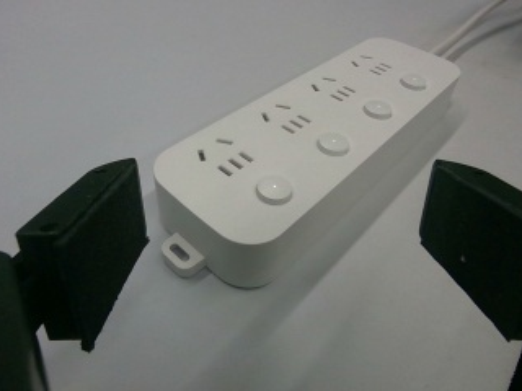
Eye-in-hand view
Question: In standard image pixel coordinates, would the check x(the round button at (273, 189)) < x(the round white push-button at (379, 109)) pass?
Answer: yes

Question: Asked which side of the round button at (273, 189) the round white push-button at (379, 109) is on, which answer would be the truth, left or right?
Answer: right

